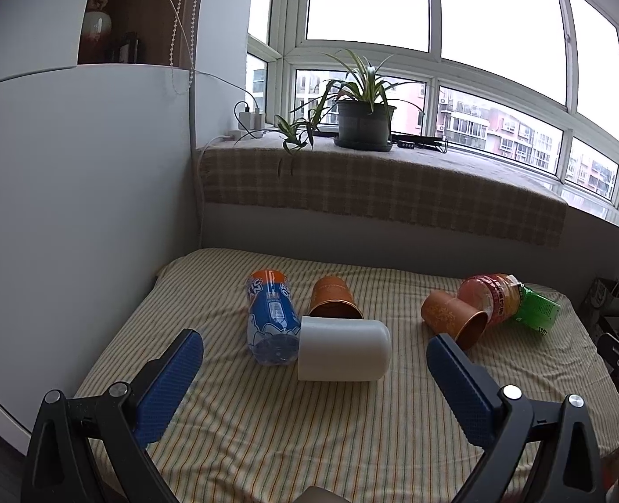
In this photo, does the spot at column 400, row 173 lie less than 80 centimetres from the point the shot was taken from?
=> Yes.
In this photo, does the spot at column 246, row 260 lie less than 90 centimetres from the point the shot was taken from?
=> Yes.
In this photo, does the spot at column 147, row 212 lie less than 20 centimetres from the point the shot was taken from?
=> No.
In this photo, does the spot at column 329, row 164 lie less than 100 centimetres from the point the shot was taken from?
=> Yes.
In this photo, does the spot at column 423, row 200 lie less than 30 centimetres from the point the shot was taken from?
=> No.
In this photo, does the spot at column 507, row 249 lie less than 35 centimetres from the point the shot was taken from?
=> No.
